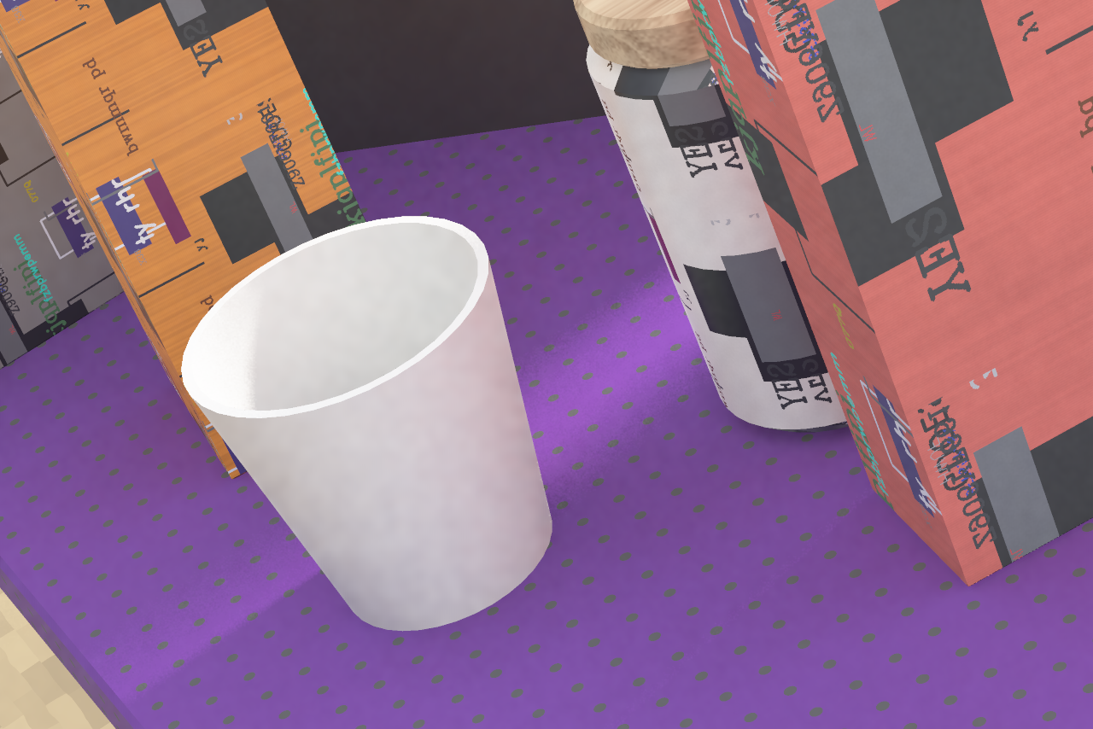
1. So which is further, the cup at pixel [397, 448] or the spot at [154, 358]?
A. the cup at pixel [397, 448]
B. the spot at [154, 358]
B.
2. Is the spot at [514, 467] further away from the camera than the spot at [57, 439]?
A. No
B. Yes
A.
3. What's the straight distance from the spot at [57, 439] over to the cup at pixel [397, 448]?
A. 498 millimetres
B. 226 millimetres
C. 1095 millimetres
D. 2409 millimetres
B.
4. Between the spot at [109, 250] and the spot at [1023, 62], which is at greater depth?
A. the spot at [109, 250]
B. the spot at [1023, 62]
A.
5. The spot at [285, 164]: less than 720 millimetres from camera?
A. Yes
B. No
B.
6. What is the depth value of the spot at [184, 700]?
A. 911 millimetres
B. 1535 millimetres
A.
